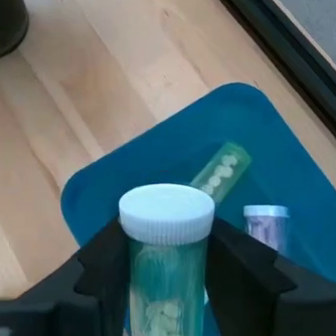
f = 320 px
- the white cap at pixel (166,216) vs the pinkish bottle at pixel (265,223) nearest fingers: the white cap
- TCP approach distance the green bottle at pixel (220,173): 4 in
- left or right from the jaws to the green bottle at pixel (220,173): right
